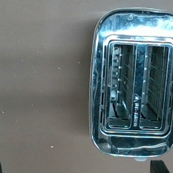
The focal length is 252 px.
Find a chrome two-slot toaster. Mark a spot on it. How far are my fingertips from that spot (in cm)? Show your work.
Where the fingertips would meet: at (76, 165), depth ≈ 16.4 cm
Chrome two-slot toaster: at (139, 89), depth ≈ 41.1 cm
Ahead = object depth − fingertip depth = 41.1 − 16.4 = 24.7 cm
Right of the fingertips ≈ 8.6 cm
Down from the fingertips ≈ -3.4 cm
Distance = √(ahead² + right² + down²) = √(24.7² + 8.6² + (-3.4)²) = 26.4 cm
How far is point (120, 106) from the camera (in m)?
0.51
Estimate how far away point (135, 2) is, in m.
0.56
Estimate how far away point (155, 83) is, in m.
0.49
